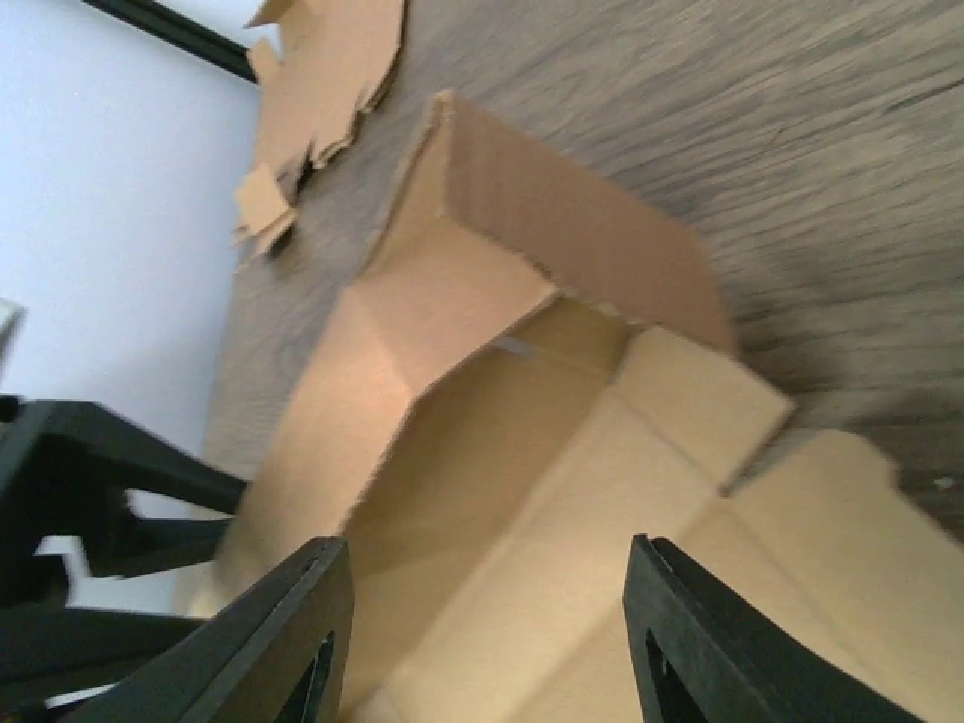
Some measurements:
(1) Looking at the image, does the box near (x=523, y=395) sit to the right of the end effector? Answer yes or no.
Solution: yes
